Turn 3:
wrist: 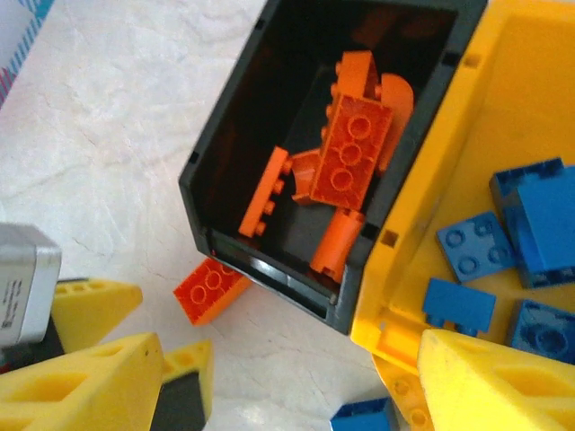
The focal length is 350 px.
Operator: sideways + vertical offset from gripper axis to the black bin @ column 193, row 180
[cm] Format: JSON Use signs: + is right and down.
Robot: {"right_cm": -5.5, "down_cm": 0.0}
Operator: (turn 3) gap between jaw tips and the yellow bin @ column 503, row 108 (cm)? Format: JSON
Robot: {"value_cm": 20.5}
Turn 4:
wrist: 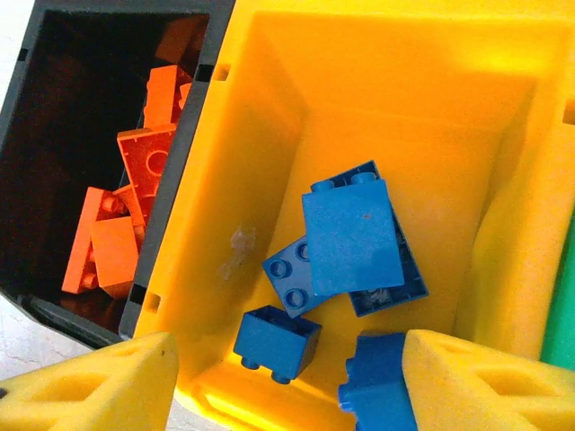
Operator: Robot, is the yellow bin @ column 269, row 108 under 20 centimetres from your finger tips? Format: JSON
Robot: {"value": true}
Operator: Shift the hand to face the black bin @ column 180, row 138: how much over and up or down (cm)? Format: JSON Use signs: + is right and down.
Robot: {"right_cm": -4.2, "down_cm": -4.0}
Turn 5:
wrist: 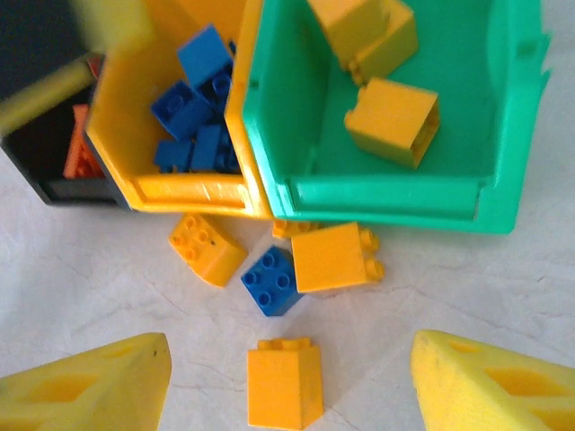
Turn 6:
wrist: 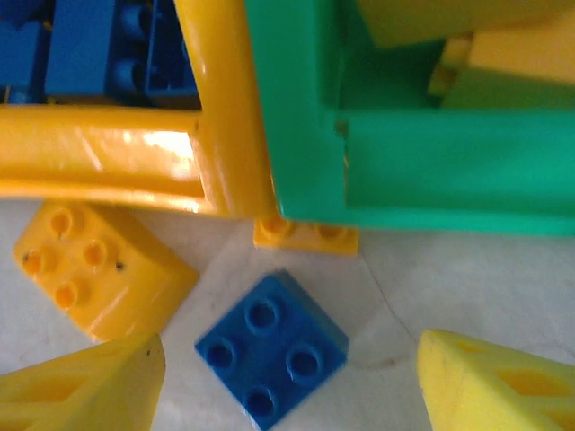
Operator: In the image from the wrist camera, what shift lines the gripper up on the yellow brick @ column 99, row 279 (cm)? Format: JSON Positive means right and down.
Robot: {"right_cm": -5.9, "down_cm": -0.7}
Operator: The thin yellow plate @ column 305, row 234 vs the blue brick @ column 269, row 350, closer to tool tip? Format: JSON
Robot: {"value": "blue brick"}
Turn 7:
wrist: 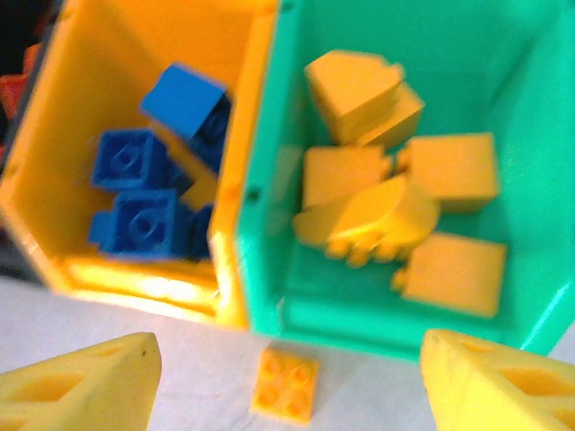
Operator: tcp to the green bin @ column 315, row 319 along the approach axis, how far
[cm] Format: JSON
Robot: {"value_cm": 5.3}
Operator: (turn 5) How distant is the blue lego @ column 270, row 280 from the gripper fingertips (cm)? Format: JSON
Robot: {"value_cm": 12.1}
